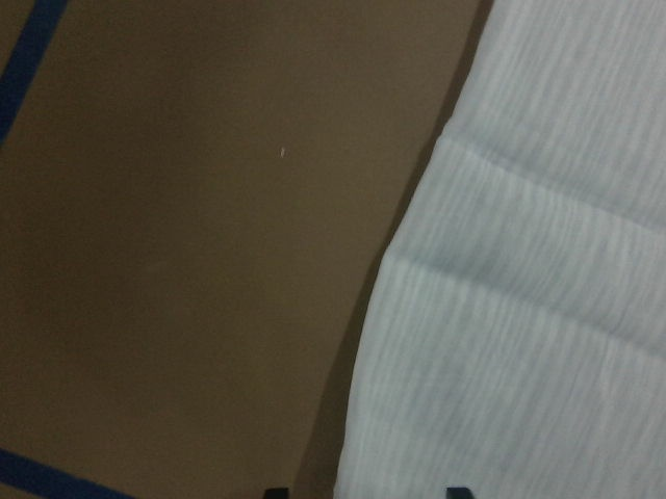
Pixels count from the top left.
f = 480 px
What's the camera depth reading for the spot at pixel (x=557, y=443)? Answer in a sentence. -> The estimated depth of the spot at pixel (x=557, y=443) from the camera is 0.166 m.
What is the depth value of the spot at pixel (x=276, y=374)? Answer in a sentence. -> The z-distance from the camera to the spot at pixel (x=276, y=374) is 0.162 m.
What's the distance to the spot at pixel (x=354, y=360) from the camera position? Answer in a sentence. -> From the lens, the spot at pixel (x=354, y=360) is about 0.164 m away.
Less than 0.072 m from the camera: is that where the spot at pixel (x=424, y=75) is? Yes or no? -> no
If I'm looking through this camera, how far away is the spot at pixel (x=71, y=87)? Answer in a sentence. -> Relative to the camera, the spot at pixel (x=71, y=87) sits at a depth of 0.162 m.
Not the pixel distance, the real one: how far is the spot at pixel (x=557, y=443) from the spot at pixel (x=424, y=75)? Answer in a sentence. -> Measured point to point, the spot at pixel (x=557, y=443) and the spot at pixel (x=424, y=75) are 0.136 m apart.
